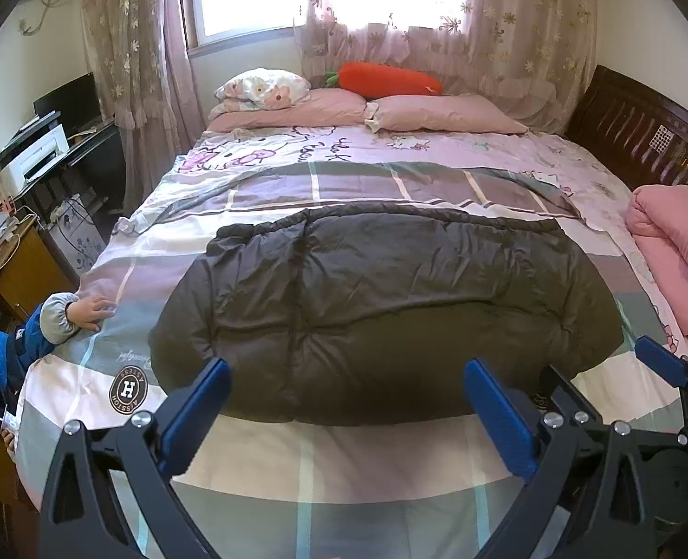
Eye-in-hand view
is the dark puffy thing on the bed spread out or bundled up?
it's spread out across the bed.
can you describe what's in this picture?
a bedroom with a dark puffy item spread out on a bed, pillows near the window, a person's hand at the left and gripper fingers in the foreground.
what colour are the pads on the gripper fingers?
blue
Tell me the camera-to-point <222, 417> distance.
30.0 cm
